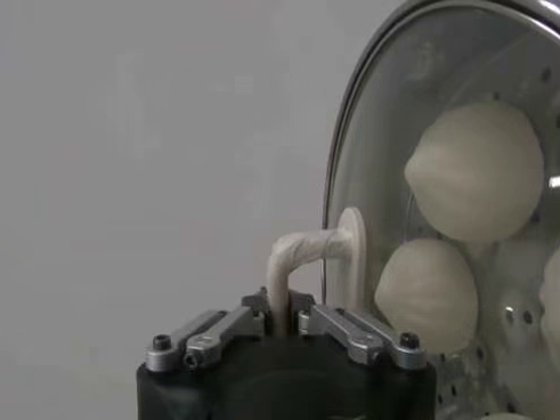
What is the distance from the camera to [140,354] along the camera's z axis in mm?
480

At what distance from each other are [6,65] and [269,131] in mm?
397

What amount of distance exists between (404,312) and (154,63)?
50.9 centimetres

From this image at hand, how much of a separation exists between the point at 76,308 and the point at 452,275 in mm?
445

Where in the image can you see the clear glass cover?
(367,137)

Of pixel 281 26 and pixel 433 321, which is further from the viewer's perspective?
pixel 281 26

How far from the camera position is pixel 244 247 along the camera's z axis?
53.8 cm

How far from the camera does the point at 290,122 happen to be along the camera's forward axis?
586 millimetres

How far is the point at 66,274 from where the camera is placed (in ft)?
1.560

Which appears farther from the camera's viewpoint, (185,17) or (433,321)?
(185,17)

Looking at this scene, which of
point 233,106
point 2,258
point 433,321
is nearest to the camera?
point 433,321

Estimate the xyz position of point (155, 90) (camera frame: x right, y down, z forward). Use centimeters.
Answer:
(-18.9, -18.0, 56.0)

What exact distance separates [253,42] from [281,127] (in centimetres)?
14.7

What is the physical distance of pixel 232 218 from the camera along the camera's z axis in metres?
0.543

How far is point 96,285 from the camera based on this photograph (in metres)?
0.482

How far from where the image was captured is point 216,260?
52.5 centimetres

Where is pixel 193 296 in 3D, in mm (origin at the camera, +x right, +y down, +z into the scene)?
(-120, 118, 509)

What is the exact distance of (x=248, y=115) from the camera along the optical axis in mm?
577
